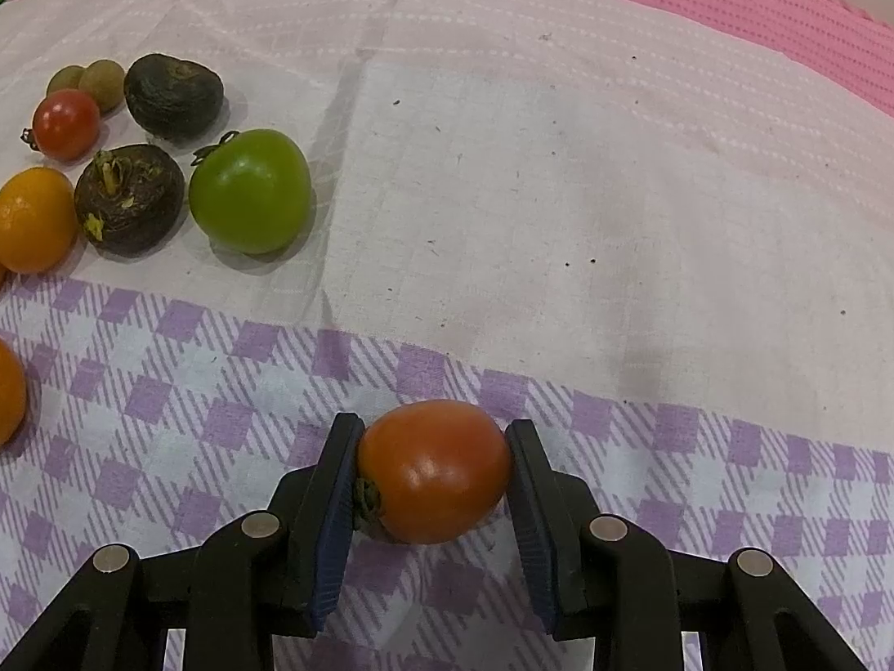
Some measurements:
- From this vantage point, how far off is the red-orange tomato at (x=435, y=462)?
- around 9.8 centimetres
- From this vantage point, how far off is the red tomato at (x=68, y=118)?
- around 15.5 centimetres
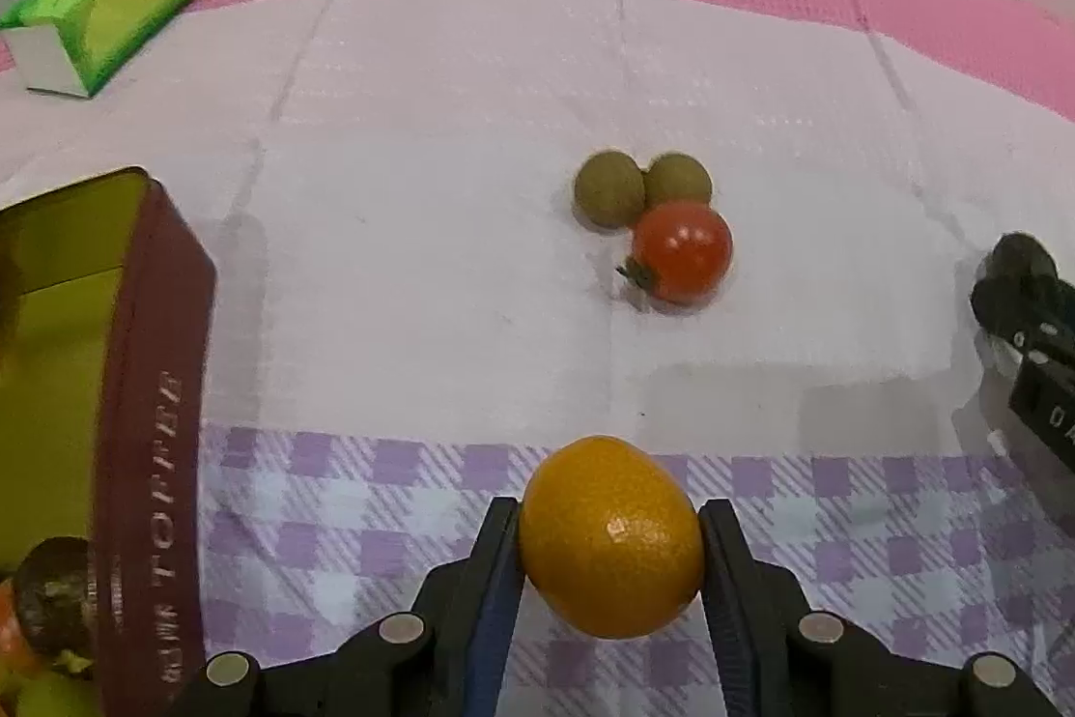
- From this vantage point, how far off is the tomato at (x=683, y=245)?
- around 17.0 centimetres
- From this vantage point, how far off is the green fruit at (x=608, y=188)?
- around 18.5 centimetres
